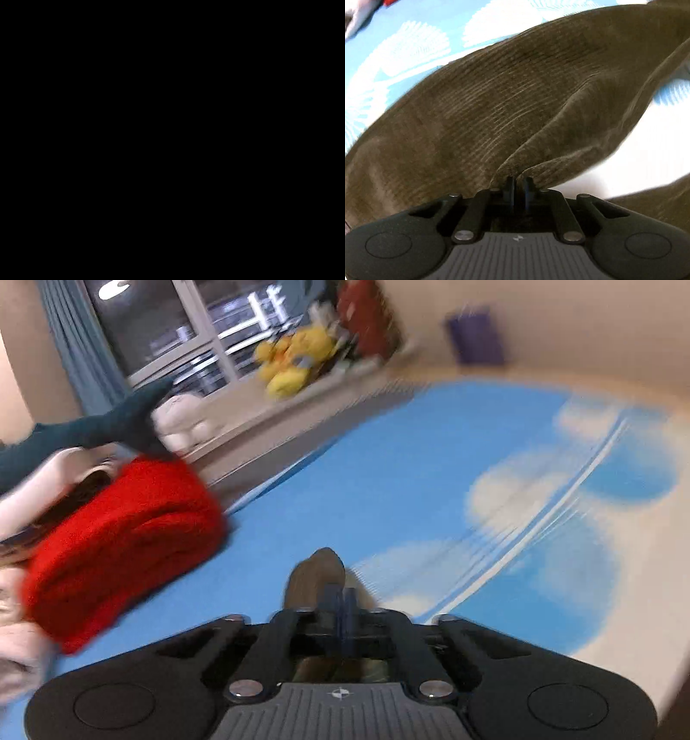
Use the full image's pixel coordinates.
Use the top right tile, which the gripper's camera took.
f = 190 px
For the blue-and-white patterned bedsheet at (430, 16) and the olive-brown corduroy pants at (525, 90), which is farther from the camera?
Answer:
The blue-and-white patterned bedsheet.
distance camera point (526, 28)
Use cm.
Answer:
It's about 23.6 cm away.
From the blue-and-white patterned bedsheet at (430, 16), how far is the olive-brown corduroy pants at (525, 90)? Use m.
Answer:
My estimate is 0.298 m.
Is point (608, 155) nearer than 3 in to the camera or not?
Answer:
No.
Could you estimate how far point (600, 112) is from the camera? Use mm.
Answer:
153 mm from the camera.
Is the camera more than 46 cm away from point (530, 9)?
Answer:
No.
